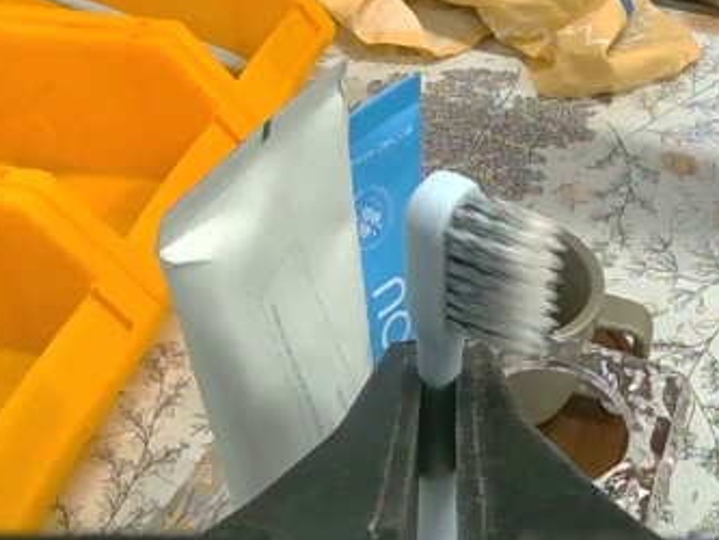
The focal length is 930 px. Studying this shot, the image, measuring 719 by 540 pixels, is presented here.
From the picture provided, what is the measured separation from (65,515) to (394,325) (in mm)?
179

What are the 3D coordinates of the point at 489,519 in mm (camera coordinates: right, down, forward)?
(11, 21, 80)

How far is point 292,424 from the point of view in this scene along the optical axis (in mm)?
167

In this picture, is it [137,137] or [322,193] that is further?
[137,137]

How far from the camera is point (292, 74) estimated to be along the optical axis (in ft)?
1.593

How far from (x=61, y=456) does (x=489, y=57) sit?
0.358 metres

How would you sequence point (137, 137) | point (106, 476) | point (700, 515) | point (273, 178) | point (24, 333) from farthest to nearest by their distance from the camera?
point (137, 137) → point (24, 333) → point (106, 476) → point (700, 515) → point (273, 178)

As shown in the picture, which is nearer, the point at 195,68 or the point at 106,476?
the point at 106,476

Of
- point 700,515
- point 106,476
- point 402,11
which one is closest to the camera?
point 700,515

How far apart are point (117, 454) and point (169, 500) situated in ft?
0.096

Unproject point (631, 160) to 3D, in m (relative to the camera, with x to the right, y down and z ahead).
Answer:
(0.143, -0.057, 0.474)

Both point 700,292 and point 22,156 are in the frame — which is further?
point 22,156

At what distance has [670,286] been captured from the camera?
401 millimetres

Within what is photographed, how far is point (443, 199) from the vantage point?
101mm

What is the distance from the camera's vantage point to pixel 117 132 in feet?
1.498

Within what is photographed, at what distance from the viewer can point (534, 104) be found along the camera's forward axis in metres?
0.519

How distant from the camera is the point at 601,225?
0.436m

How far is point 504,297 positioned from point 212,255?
1.94 inches

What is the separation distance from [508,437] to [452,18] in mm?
510

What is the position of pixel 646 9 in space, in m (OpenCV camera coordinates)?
(0.187, -0.169, 0.583)

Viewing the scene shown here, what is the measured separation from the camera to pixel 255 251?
0.145 metres

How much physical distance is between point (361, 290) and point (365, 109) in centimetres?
3.6

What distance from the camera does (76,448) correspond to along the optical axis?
317 millimetres
